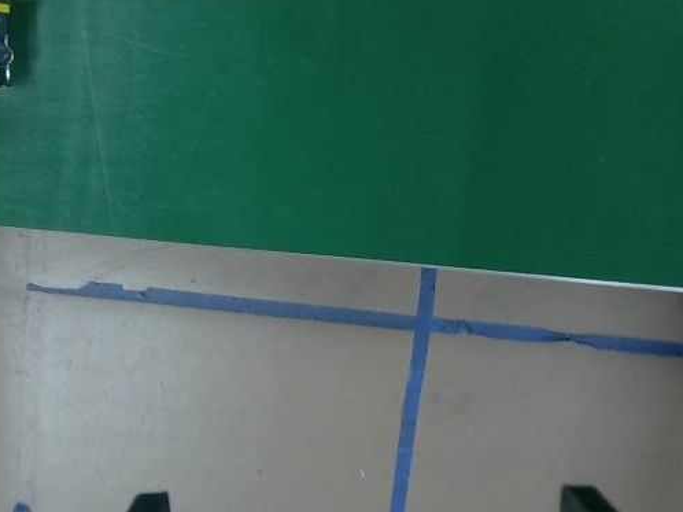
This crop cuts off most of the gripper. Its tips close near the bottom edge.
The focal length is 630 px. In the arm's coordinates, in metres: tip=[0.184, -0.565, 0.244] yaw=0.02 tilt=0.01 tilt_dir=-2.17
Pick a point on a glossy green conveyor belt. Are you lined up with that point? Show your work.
Glossy green conveyor belt: pixel (313, 99)
Going straight down, the gripper lands at: (337, 324)
Gap right in the picture: about -0.012 m
Gap up in the picture: about 0.127 m
Picture right, in the arm's axes = (cos(yaw), sin(yaw)) = (cos(0.02), sin(0.02)) = (1.000, 0.020)
Picture up, in the arm's axes = (-sin(yaw), cos(yaw)) = (-0.020, 1.000)
Move = gap right * picture right + gap up * picture up = -0.012 * (1.000, 0.020) + 0.127 * (-0.020, 1.000) = (-0.015, 0.127) m
Target = tip + move = (0.184, -0.565) + (-0.015, 0.127) = (0.169, -0.438) m
Distance to move = sqrt((-0.015)^2 + 0.127^2) = 0.128 m
Lined up (within 0.02 m)? 0.128 >= 0.02, so no
